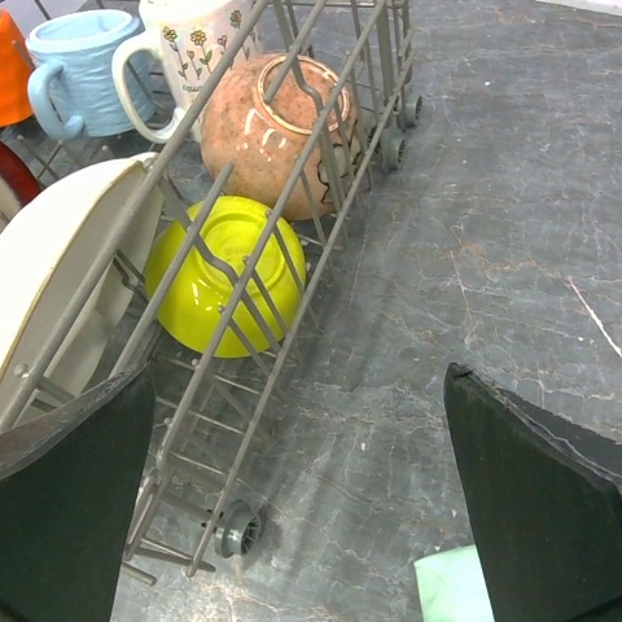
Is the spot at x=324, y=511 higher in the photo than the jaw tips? no
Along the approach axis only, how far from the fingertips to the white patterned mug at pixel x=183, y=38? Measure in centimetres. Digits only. 34.1
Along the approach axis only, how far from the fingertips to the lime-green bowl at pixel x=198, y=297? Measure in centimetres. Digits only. 14.7
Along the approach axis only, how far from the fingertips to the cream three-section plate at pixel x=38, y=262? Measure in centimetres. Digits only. 8.3
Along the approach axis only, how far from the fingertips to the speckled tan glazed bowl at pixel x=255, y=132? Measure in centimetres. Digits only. 25.2
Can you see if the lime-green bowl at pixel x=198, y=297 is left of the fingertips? yes
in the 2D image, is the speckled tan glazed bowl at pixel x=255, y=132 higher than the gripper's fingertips yes
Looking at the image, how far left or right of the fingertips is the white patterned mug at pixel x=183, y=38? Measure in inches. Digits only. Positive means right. -3.5
